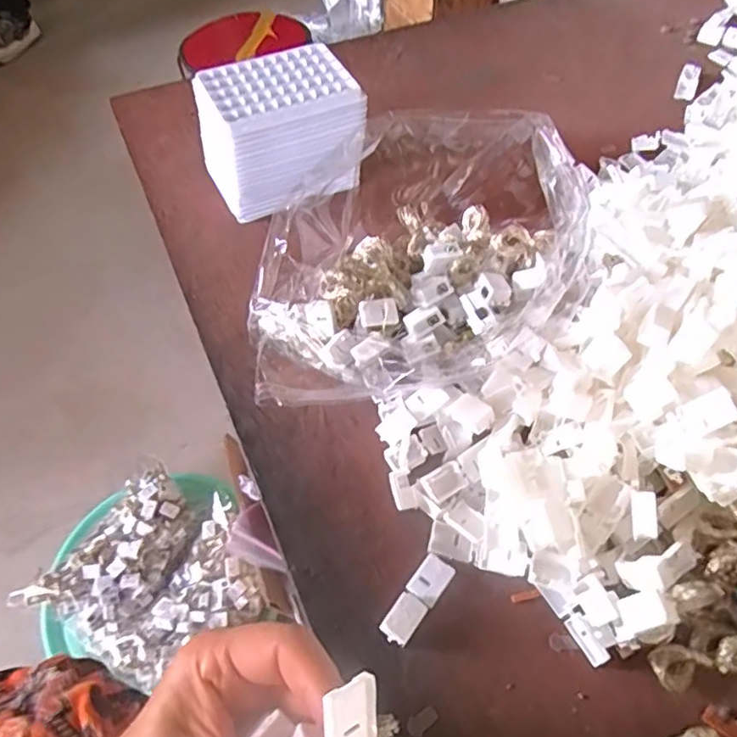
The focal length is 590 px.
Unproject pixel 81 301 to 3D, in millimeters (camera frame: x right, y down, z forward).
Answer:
(-695, -163, 1401)

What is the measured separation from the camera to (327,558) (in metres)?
0.38

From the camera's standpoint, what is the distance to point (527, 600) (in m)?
0.36

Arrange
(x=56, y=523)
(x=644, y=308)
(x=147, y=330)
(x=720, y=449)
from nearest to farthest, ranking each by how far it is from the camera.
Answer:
(x=720, y=449)
(x=644, y=308)
(x=56, y=523)
(x=147, y=330)

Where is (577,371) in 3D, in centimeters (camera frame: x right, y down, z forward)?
(13.2, 0.2, 37.3)

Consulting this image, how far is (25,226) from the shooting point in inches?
57.34

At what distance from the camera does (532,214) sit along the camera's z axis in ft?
1.69

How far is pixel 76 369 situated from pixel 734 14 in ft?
4.49

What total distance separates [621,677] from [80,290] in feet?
4.61

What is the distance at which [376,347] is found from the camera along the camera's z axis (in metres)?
0.41

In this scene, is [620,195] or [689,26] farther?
[689,26]

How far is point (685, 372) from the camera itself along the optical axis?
358 millimetres

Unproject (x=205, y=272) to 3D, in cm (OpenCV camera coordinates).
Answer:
(-14.3, -8.4, 51.1)

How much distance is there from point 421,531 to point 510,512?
0.06 m

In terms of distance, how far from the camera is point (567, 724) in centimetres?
32.7

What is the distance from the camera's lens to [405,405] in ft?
1.37

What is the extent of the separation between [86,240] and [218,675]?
139.3 cm

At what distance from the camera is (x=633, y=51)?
2.405 ft

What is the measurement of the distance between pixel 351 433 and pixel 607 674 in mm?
211

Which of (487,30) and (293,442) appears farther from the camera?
(487,30)

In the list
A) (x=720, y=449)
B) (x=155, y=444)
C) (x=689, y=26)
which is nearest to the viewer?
(x=720, y=449)

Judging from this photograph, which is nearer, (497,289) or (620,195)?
(497,289)

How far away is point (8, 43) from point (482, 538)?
99.12 inches
